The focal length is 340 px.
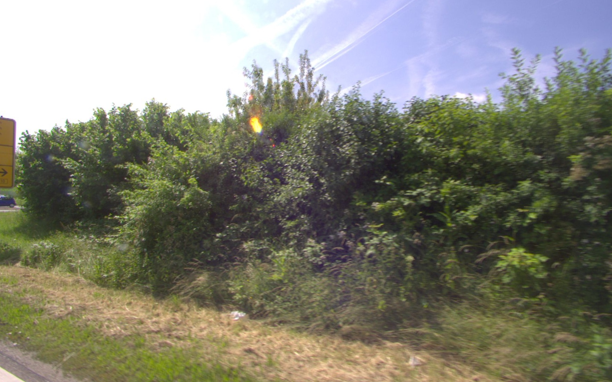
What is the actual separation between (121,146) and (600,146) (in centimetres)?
1158

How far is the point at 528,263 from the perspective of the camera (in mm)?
4319

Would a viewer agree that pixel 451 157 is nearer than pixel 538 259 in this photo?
No

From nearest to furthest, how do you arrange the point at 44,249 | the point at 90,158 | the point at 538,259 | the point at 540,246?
the point at 538,259
the point at 540,246
the point at 44,249
the point at 90,158

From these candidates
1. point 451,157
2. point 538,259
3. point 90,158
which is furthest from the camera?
point 90,158

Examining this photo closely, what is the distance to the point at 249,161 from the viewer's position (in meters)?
8.30

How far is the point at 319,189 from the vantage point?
6.85 meters

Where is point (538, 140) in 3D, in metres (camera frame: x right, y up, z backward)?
(3.52, 0.74, -5.35)

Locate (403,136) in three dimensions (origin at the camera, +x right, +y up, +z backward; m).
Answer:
(1.81, 0.97, -6.47)

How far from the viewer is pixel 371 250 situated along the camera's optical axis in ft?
17.7

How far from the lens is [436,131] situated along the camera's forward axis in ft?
22.6

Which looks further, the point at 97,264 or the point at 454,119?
the point at 97,264

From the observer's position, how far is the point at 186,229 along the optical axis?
717 cm

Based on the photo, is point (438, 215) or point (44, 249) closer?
point (438, 215)

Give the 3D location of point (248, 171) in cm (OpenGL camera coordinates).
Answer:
(-125, 40, -744)

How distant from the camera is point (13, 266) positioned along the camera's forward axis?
9.35 metres

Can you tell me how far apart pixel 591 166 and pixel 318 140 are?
4027mm

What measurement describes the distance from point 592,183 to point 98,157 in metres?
13.2

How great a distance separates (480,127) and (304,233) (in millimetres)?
3441

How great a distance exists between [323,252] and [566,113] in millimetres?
4077

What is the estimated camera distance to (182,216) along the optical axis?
7.45m

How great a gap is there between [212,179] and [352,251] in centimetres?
400

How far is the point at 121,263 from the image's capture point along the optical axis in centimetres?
768
